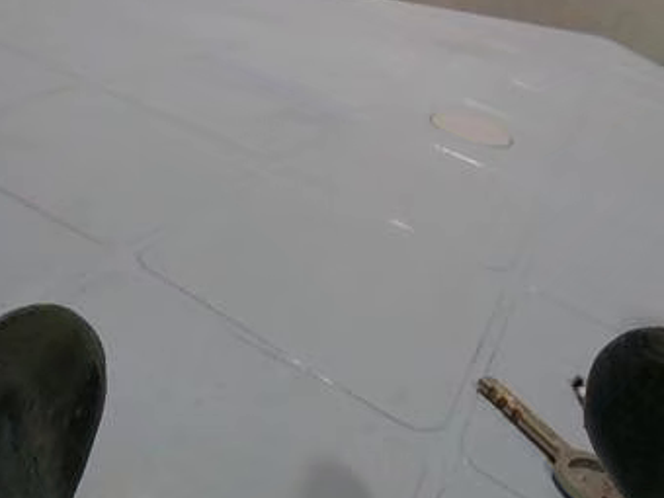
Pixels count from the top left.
Which lies at the greater depth: point column 90, row 397 or point column 528, row 403? -> point column 528, row 403
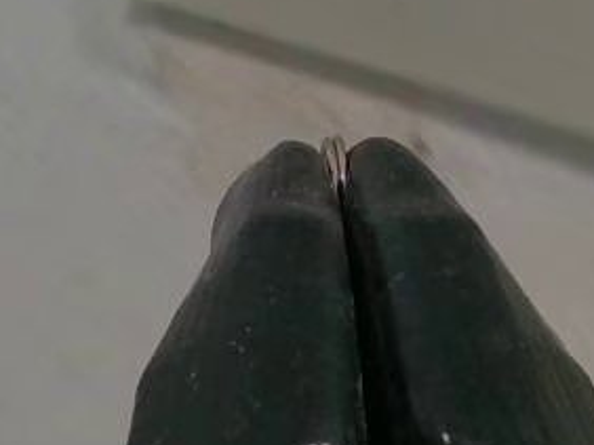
Which lies at the greater depth: point column 420, row 74 or point column 83, row 127? -> point column 83, row 127
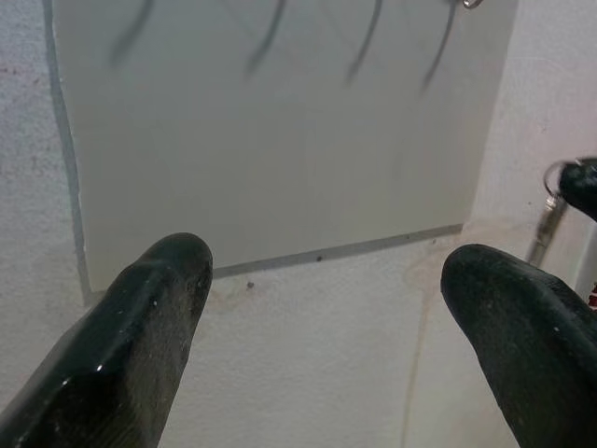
Which lies at the greater depth: point column 506, row 405 or point column 295, row 119? -> point column 295, row 119
